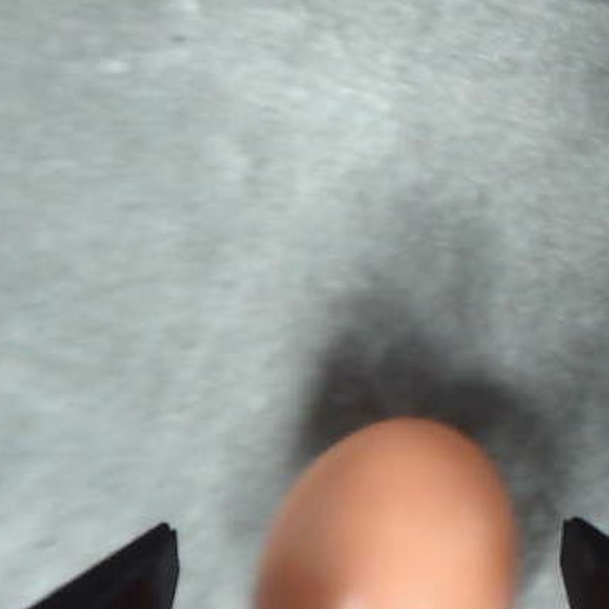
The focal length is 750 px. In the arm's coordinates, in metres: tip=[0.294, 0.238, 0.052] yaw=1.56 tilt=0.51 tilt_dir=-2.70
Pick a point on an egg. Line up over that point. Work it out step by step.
Egg: pixel (389, 574)
Where the gripper would land: (373, 545)
Offset right in the picture ≈ 0.005 m
Offset up in the picture ≈ -0.002 m
Picture right, in the arm's axes = (cos(yaw), sin(yaw)) = (cos(1.56), sin(1.56)) = (0.011, 1.000)
Picture up, in the arm's axes = (-sin(yaw), cos(yaw)) = (-1.000, 0.011)
Move = offset right × picture right + offset up × picture up = 0.005 × (0.011, 1.000) + (-0.002) × (-1.000, 0.011) = (0.002, 0.005) m
New position = tip + move = (0.294, 0.238) + (0.002, 0.005) = (0.296, 0.243) m
Distance to move = √(0.002² + 0.005²) = 0.005 m
Lined up already (within 0.02 m)? 0.005 < 0.02, so yes
